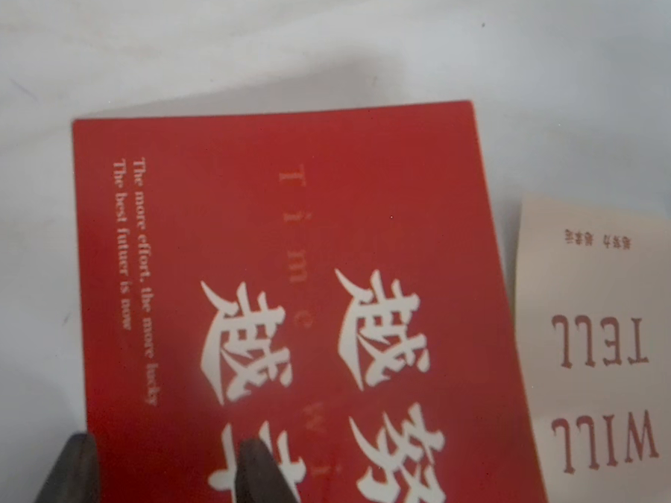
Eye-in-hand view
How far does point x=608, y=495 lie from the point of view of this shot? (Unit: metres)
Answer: 0.202
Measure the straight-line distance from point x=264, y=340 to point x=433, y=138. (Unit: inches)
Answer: 2.4
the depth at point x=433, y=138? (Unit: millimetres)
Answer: 128
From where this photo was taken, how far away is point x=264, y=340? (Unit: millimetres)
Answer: 108
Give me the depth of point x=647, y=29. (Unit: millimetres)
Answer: 245
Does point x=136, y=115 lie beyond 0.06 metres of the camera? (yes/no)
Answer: Yes.
